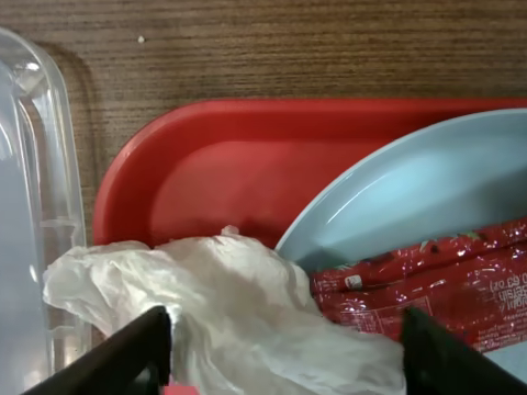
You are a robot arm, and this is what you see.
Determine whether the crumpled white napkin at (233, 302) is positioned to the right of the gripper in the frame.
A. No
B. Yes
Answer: A
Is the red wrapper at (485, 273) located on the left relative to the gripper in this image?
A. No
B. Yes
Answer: A
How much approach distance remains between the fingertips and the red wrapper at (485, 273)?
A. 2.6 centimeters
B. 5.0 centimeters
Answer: A
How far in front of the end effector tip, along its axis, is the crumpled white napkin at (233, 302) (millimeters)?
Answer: 13 millimeters
